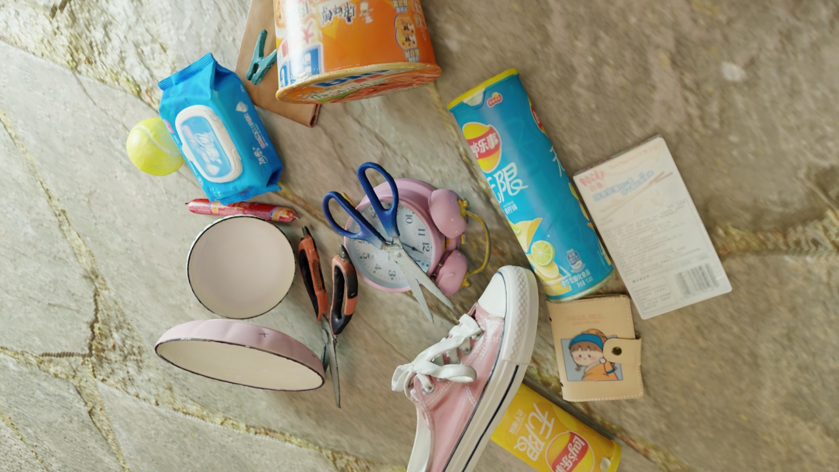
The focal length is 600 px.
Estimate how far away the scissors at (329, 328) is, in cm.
67.4
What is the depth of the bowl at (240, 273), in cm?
68.3
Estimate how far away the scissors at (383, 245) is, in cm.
58.5
